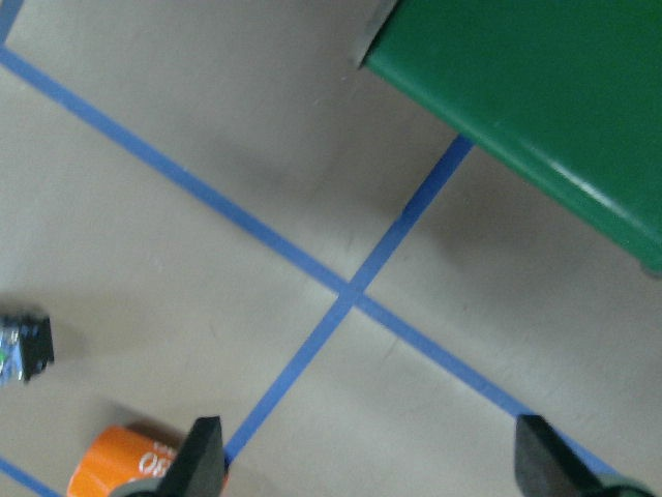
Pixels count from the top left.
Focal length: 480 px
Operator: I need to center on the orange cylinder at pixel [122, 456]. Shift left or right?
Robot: left
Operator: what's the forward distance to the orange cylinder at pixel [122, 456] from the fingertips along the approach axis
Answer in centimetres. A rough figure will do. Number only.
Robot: 11
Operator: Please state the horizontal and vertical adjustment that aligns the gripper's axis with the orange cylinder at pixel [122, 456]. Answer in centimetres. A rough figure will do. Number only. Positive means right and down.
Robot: [-13, 7]
